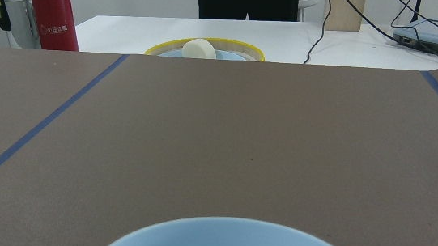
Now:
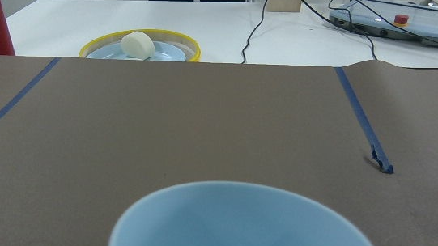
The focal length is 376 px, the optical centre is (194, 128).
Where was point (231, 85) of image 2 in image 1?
[309, 82]
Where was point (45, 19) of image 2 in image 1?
[104, 31]
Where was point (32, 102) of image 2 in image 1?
[104, 90]
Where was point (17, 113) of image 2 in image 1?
[90, 99]
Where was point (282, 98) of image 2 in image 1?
[366, 95]
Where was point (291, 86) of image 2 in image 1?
[375, 85]
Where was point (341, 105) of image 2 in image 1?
[435, 104]
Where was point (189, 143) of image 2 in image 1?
[271, 132]
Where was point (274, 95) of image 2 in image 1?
[357, 92]
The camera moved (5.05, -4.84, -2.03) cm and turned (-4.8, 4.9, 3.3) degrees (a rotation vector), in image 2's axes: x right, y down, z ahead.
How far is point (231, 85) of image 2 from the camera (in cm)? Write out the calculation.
Same point in image 1: (309, 82)
Lens distortion: small
With the camera's turn undone = (309, 82) rotated by (4.8, -4.9, -3.3) degrees = (272, 45)
Parallax in x = 272 - 231 = 41 px
Pixels from centre = 272 - 194 = 78 px
Depth = (focal length × move right - pixels from centre × move ahead) / parallax = (376 × 5.05 - 78 × (-2.03)) / 41 = (1898.8 - (-158.34)) / 41 = 2057.14 / 41 = 50.2 cm
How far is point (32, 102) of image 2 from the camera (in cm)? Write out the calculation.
Same point in image 1: (104, 90)
Lens distortion: small
With the camera's turn undone = (104, 90) rotated by (4.8, -4.9, -3.3) degrees = (65, 63)
Parallax in y = 63 - 102 = -39 px
Pixels from centre = 63 - 128 = -65 px
Depth = (focal length × move down - pixels from centre × move ahead) / parallax = (376 × (-4.84) - (-65) × (-2.03)) / (-39) = (-1819.84 - 131.95) / (-39) = -1951.79 / (-39) = 50.0 cm
